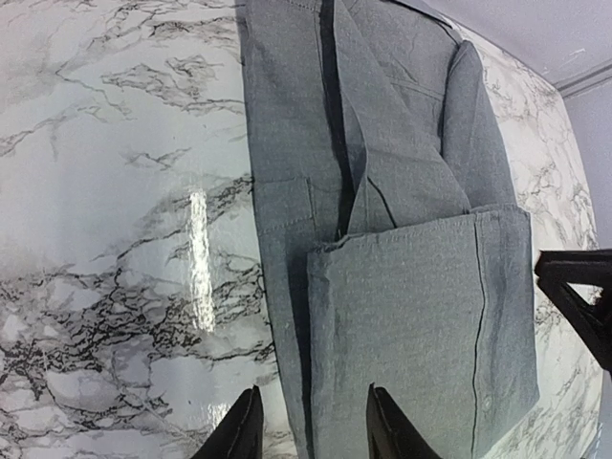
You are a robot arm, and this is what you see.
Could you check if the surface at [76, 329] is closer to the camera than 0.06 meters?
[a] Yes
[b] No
[b]
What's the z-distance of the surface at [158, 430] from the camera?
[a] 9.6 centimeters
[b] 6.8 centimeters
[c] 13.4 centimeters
[c]
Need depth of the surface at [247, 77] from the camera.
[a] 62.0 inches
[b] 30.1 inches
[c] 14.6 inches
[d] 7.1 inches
[d]
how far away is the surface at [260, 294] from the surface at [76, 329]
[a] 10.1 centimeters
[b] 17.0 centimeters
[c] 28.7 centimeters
[a]
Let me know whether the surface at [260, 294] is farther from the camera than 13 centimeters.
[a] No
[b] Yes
[b]
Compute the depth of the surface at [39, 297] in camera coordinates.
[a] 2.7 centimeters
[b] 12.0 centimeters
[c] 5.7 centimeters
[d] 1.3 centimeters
[b]
